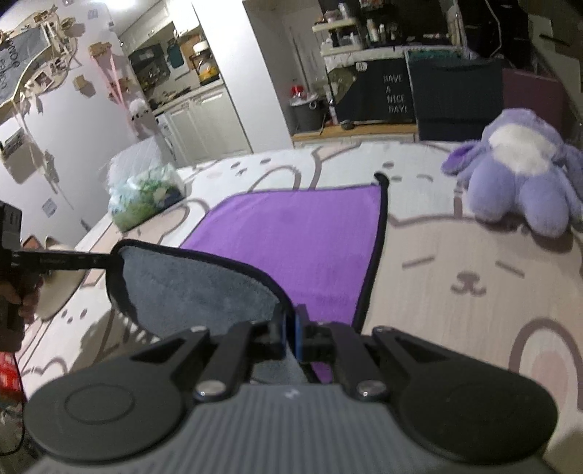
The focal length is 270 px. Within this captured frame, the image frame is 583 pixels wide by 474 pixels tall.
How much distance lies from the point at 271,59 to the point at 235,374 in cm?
226.7

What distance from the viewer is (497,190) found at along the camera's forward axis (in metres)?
0.219

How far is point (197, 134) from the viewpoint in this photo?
2481 mm

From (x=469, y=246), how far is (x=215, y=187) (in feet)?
1.535

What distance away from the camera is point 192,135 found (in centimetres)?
250.4

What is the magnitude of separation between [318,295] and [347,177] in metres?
0.225

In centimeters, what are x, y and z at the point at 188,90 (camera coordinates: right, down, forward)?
(-107.9, -167.1, 237.4)

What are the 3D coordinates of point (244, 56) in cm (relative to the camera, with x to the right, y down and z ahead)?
(-36.1, -148.8, 170.1)

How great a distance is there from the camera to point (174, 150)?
2743 millimetres

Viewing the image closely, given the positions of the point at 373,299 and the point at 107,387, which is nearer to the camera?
the point at 107,387

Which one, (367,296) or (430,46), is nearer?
(367,296)

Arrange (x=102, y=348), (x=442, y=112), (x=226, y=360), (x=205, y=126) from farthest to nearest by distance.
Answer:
(x=205, y=126)
(x=442, y=112)
(x=102, y=348)
(x=226, y=360)

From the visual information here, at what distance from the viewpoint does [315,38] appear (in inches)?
70.31

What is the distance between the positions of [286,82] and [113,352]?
2265 millimetres

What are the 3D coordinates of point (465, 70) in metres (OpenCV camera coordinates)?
(0.630, -0.640, 0.663)

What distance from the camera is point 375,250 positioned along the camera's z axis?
0.904 ft

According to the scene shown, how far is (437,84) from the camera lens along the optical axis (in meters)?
0.747

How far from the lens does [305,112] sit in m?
1.974

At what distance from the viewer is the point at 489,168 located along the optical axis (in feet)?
0.760

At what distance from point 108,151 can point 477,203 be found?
1.252 m

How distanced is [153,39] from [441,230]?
10.542ft

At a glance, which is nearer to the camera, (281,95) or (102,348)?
(102,348)

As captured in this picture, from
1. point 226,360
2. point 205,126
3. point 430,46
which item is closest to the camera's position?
point 226,360
